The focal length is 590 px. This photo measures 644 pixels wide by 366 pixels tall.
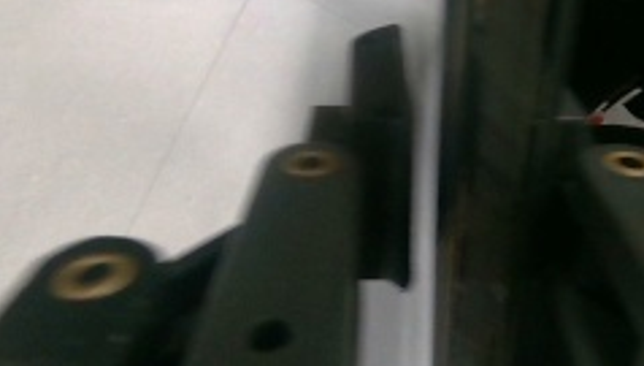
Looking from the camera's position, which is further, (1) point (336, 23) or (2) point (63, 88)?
(1) point (336, 23)

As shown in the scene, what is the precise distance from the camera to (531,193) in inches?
2.89

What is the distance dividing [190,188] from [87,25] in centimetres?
7.5

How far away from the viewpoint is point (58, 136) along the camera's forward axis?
0.190 meters

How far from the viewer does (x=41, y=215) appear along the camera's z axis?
0.174 m

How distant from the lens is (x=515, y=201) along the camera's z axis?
0.075 m

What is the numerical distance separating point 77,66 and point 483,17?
17.7cm

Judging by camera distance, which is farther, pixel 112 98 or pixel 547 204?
pixel 112 98

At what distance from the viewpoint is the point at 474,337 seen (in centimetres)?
9.1

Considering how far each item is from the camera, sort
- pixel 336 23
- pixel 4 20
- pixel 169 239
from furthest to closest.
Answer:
pixel 336 23 > pixel 4 20 > pixel 169 239

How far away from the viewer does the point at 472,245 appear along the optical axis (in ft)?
0.265

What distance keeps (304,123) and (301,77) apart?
27 millimetres

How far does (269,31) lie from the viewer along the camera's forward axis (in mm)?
264

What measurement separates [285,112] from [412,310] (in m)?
0.093

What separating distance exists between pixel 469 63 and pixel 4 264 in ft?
0.462

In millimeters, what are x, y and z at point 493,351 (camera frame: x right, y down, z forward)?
(27, 26, 92)

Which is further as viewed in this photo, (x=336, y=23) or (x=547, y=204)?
(x=336, y=23)

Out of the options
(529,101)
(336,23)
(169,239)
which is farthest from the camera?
(336,23)

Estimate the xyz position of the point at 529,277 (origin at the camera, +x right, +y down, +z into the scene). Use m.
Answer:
(0.029, 0.013, 0.081)

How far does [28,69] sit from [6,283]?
0.074 metres

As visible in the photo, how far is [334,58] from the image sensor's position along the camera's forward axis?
0.274 meters

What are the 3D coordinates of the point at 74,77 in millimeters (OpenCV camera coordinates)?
(-82, -36, 205)

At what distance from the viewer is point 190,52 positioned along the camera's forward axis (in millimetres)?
235
